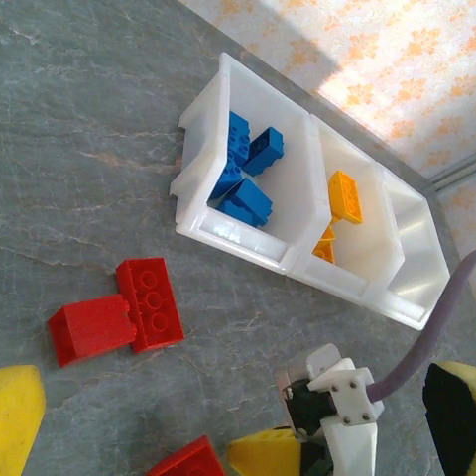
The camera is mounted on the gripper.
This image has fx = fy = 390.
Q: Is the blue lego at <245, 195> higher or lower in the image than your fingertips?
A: Higher.
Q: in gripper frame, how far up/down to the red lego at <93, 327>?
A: Down by 3.0 inches.
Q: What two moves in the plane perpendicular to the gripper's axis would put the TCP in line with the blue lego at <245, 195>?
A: Right by 0.5 inches / down by 2.1 inches.
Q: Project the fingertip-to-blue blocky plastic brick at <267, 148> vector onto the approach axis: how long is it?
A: 13.4 inches.
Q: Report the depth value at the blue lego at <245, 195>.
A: 14.6 inches.
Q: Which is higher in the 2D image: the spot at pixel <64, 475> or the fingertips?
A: The fingertips.
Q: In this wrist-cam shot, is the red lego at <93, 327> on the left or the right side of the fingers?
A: Left.
